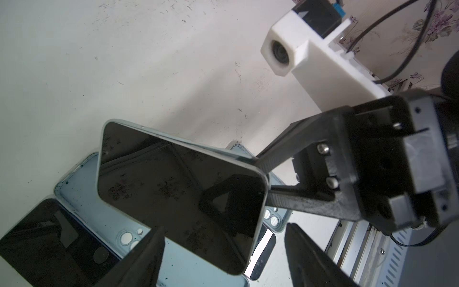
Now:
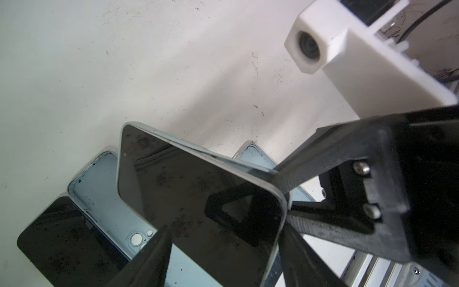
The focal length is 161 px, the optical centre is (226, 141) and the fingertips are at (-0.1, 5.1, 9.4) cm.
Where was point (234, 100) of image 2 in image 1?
[220, 103]
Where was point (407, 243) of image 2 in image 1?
[358, 205]
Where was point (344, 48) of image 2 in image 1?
[307, 55]
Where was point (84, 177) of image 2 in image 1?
[71, 178]
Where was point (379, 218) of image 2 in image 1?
[337, 187]
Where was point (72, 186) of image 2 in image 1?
[58, 188]
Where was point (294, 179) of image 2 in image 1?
[272, 162]
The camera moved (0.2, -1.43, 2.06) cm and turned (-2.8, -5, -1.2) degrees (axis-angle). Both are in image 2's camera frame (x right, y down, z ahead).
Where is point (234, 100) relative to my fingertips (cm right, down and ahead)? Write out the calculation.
Same point in image 1: (220, 103)
Lens distortion: small
Without the rotation = (220, 103) rotated by (2.8, 5, 1.2) degrees = (235, 95)
Shift in y = 95 - 100 = -5 px, too small to triangulate
Depth ≈ 29.0 cm
Right of the camera ≈ 1.5 cm
Down from the camera ≈ -7.0 cm
From the fingertips = (right, down, depth) - fingertips = (1.5, -7.0, 29.0) - (-0.1, 5.1, 9.4) = (1.6, -12.1, 19.6) cm
Would the fingertips close on that exact spot? no
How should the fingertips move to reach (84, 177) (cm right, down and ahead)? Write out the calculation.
Same point in image 1: (71, 178)
Lens distortion: small
Without the rotation = (71, 178) rotated by (2.8, 5, 1.2) degrees = (97, 165)
Shift in x = 97 - 84 = 13 px
Pixels from centre = 97 - 226 = -129 px
Depth = (focal length · move right - pixels from centre · move ahead) / shift = (161 · 0.2 - (-129) · 2.06) / 13 = (32.2 - (-265.74)) / 13 = 297.94 / 13 = 22.9 cm
Right of the camera ≈ -20.2 cm
Down from the camera ≈ 4.7 cm
From the fingertips = (right, down, depth) - fingertips = (-20.2, 4.7, 22.9) - (-0.1, 5.1, 9.4) = (-20.1, -0.4, 13.5) cm
Would the fingertips close on that exact spot? no
